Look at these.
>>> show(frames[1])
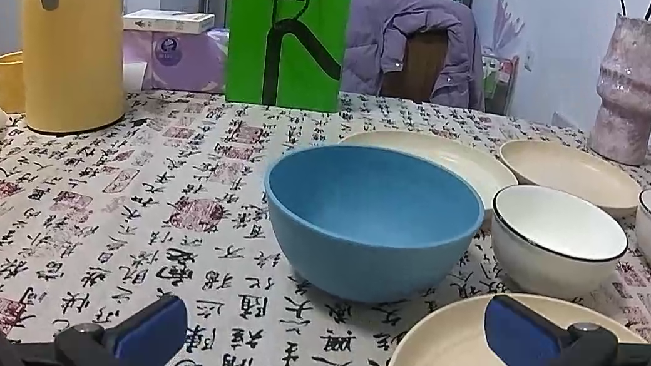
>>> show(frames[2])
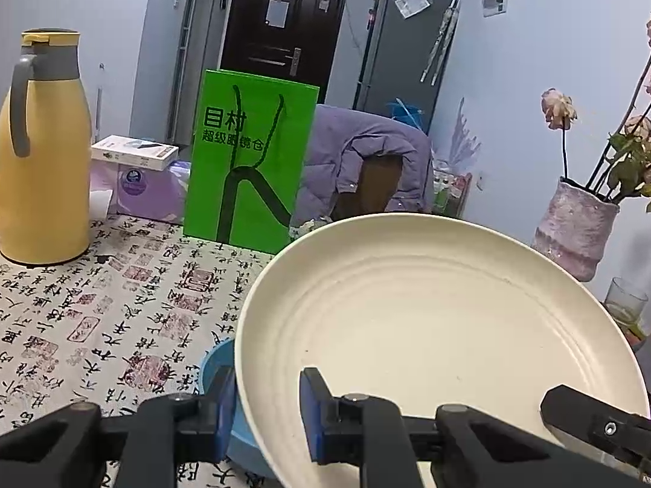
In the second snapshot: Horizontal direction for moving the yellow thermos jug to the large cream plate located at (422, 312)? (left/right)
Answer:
Right
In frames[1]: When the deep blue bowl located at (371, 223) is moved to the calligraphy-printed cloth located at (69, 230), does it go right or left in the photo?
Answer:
Left
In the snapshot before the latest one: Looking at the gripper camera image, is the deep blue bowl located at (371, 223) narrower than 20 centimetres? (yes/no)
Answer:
Yes
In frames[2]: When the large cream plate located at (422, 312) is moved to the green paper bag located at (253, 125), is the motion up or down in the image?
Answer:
Up
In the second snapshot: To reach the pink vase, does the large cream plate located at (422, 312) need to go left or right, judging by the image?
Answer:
Right
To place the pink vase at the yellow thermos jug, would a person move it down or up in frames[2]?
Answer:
Up
